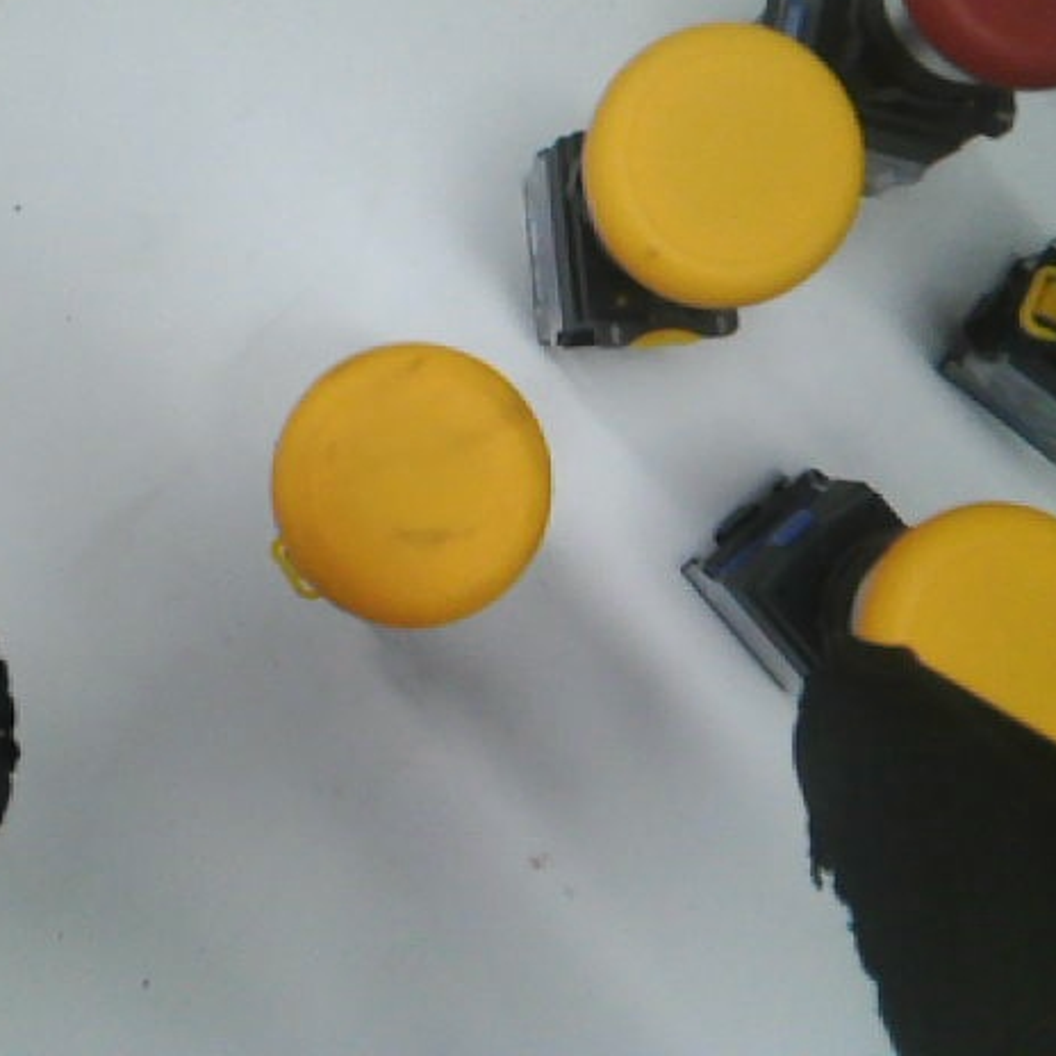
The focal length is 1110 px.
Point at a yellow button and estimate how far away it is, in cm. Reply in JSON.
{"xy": [724, 151], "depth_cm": 15.0}
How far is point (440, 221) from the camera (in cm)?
22.3
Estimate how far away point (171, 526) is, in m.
0.218
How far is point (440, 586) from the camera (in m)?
0.147
